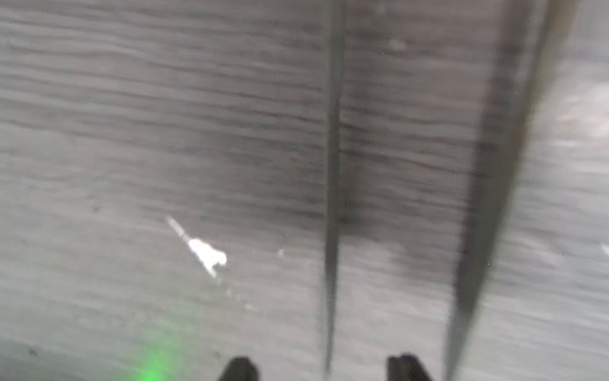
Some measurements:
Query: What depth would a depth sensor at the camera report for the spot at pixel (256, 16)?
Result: 0.079 metres.
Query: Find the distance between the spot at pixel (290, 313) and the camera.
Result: 0.125 metres.
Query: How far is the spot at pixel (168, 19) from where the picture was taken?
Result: 0.084 metres.
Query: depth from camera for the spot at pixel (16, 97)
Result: 0.105 metres.
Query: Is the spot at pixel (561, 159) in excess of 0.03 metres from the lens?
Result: Yep.
